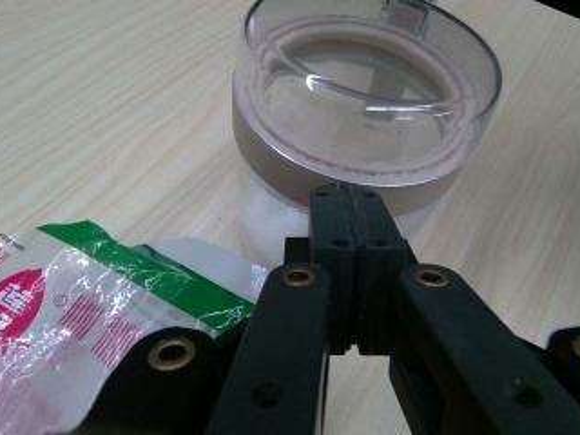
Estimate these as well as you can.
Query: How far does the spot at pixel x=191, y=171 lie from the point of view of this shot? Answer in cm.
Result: 21.9 cm
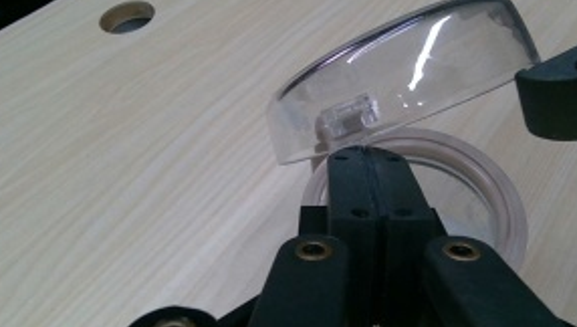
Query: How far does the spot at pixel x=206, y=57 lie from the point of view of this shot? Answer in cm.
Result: 36.8 cm
